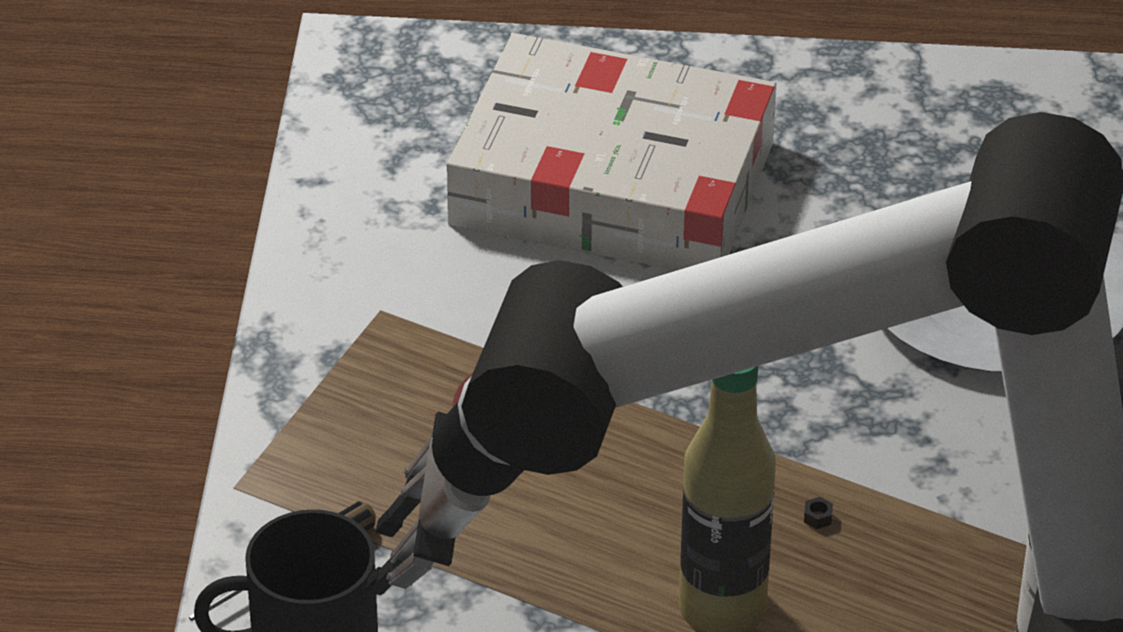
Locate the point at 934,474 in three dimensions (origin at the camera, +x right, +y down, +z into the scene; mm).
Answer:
(264, 112, 2524)

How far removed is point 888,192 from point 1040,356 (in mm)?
766

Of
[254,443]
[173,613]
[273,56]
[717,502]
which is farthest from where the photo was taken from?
[273,56]

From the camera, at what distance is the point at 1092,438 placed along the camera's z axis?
2031 millimetres

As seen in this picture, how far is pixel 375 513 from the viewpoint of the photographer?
247.2cm

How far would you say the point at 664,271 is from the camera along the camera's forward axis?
2680 mm

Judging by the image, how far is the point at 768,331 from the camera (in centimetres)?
198.9

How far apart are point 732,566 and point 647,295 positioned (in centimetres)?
39.5

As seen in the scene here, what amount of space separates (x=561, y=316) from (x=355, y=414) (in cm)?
56.2

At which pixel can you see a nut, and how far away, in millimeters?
(818,506), 2492 millimeters

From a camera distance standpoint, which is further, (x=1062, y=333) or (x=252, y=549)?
(x=252, y=549)

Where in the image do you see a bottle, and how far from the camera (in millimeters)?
[727,512], 2327 millimeters

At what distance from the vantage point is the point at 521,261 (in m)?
2.688

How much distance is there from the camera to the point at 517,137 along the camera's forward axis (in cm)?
269.8

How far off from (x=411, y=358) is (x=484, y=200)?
152 mm

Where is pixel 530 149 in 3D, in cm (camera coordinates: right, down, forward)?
(-2.3, -12.5, 268.8)

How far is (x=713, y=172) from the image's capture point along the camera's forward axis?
266.9cm

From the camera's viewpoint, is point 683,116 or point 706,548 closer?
point 706,548

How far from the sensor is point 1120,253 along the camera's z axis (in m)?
2.672
